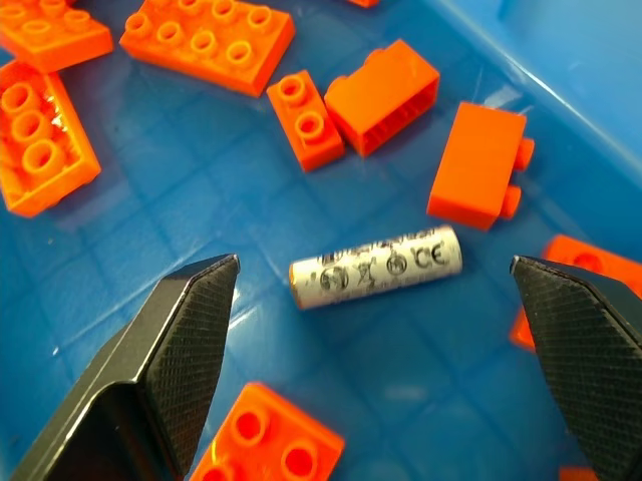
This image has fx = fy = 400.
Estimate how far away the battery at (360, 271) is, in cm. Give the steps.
Real size ≈ 4.5 cm
Edge pixels: (291, 288), (458, 247)
Size in pixels = sqrt((458 - 291)^2 + (288 - 247)^2) = 172 px
Distance from the camera = focal length * real size / size in pixels = 400 * 4.5 / 172 = 10.5 cm
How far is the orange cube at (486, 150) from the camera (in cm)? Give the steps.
Real size ≈ 3.4 cm
Edge pixels: (467, 225), (498, 110)
Size in pixels = sqrt((498 - 467)^2 + (225 - 110)^2) = 119 px
Distance from the camera = focal length * real size / size in pixels = 400 * 3.4 / 119 = 11.4 cm
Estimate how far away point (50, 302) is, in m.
0.13
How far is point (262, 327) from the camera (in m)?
0.11
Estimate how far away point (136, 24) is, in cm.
15.2
